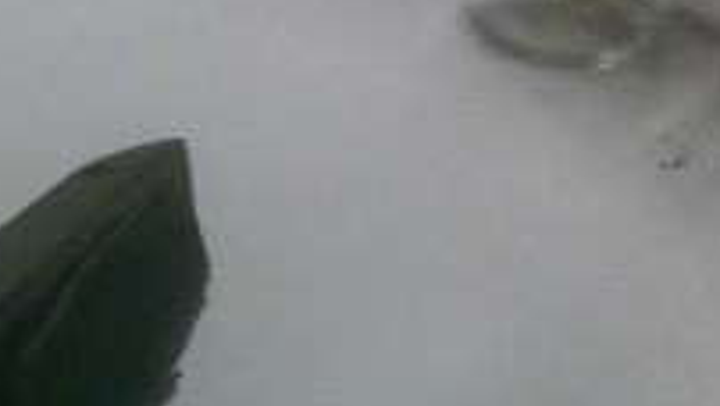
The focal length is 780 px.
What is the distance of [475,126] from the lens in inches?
10.03

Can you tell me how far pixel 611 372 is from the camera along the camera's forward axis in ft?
0.586

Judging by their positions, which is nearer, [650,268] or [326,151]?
[650,268]

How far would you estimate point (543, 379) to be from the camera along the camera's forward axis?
17.7cm

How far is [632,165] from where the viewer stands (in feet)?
0.782

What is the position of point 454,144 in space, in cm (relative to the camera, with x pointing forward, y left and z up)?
(24.6, -3.1, 1.9)

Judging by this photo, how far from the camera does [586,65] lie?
28.5 cm

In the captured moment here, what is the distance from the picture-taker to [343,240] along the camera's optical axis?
0.699 feet

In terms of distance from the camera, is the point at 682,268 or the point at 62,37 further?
the point at 62,37

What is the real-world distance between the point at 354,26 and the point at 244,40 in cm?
4.4

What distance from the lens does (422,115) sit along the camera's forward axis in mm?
259

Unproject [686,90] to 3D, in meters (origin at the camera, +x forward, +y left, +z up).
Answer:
(0.275, -0.122, 0.042)

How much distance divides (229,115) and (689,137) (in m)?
0.154

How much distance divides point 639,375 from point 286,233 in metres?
0.097

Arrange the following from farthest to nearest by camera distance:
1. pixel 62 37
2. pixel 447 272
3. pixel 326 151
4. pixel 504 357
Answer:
pixel 62 37 > pixel 326 151 > pixel 447 272 > pixel 504 357

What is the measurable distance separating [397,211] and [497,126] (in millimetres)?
56

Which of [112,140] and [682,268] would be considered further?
[112,140]

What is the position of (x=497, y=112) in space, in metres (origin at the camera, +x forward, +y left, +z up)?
(0.261, -0.047, 0.031)

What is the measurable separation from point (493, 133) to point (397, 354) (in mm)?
95

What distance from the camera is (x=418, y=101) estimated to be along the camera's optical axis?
26.5cm

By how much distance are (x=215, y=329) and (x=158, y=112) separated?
95 millimetres

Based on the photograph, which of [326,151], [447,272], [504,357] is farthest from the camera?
[326,151]

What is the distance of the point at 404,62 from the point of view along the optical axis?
0.285 metres
